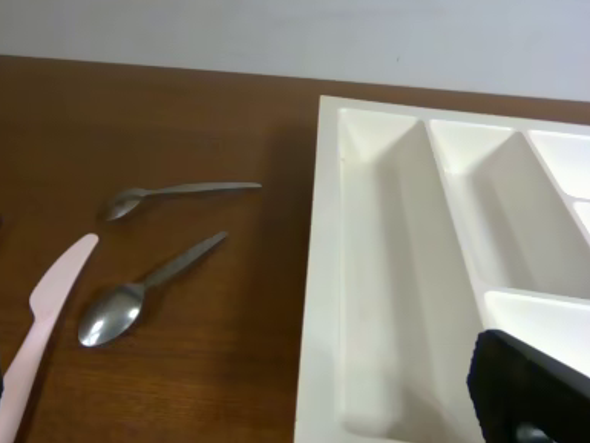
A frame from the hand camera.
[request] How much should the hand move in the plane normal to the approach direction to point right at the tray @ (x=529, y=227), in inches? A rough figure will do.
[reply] Right by 9 in; down by 5 in.
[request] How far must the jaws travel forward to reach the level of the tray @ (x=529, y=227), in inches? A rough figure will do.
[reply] ~10 in.
